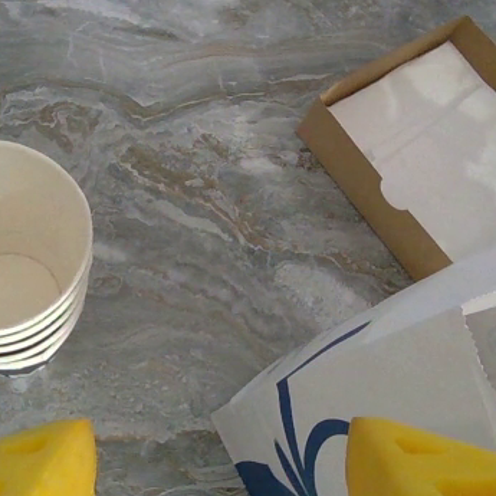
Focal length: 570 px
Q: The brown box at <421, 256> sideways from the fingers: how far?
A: Right by 16.5 centimeters.
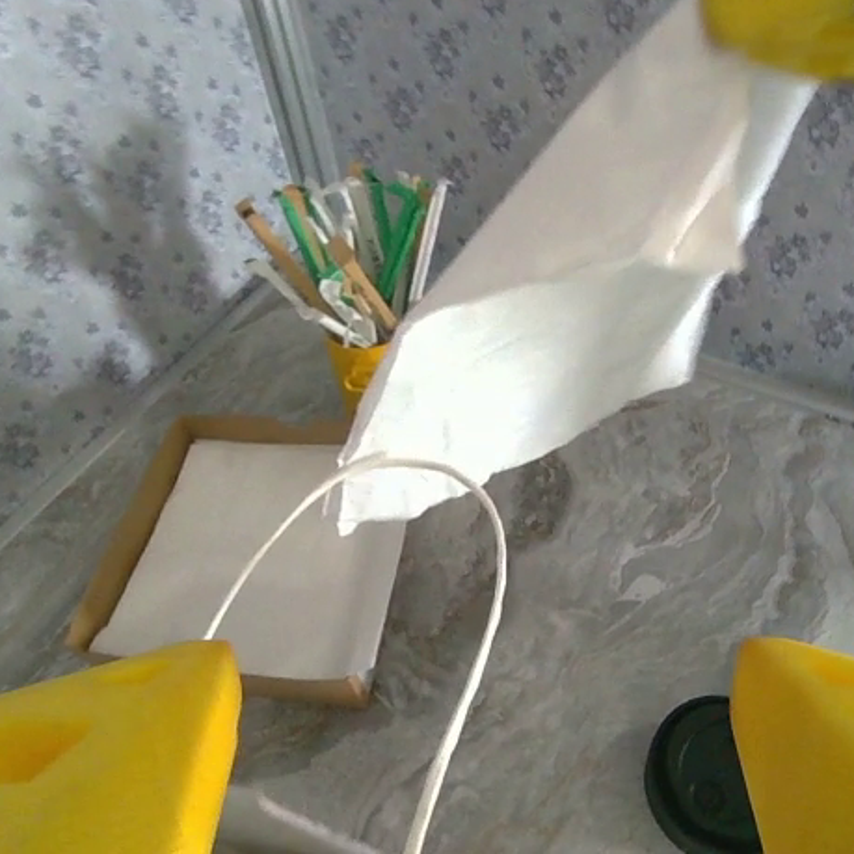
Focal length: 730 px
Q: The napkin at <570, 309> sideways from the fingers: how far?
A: Right by 2.0 centimeters.
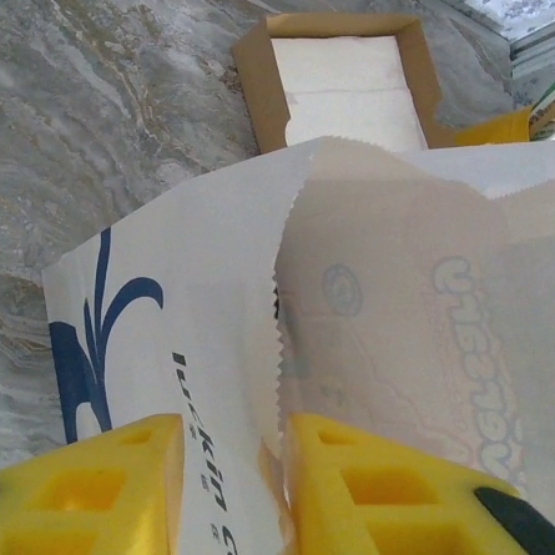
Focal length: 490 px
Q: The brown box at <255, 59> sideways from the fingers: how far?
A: Right by 1.9 centimeters.
